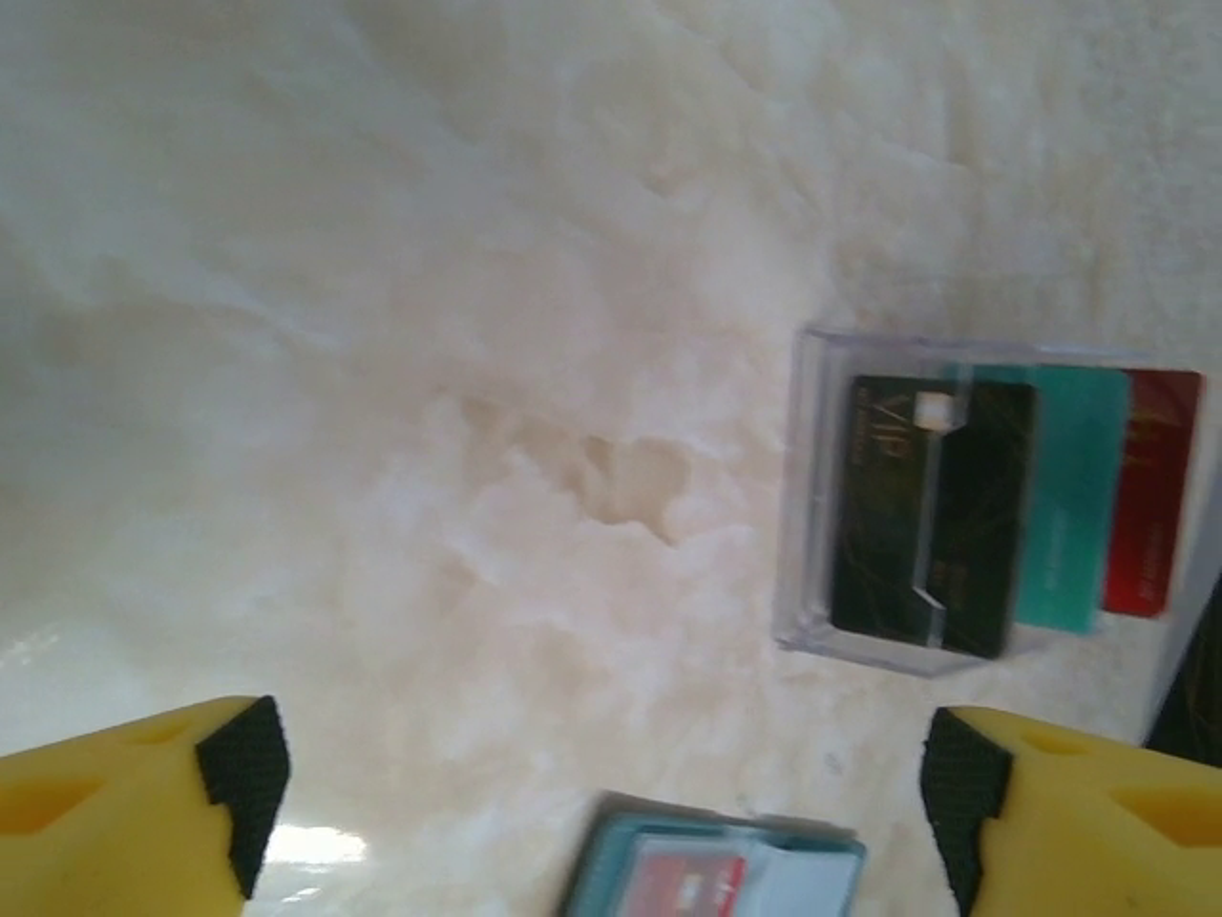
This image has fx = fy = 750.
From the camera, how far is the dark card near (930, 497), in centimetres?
About 23.5 centimetres from the camera.
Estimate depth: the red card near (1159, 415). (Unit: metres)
0.252 metres or so.
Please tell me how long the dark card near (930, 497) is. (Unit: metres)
Best guess, 0.083 metres.
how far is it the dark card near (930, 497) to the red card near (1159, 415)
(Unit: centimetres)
Estimated: 9.2 centimetres.
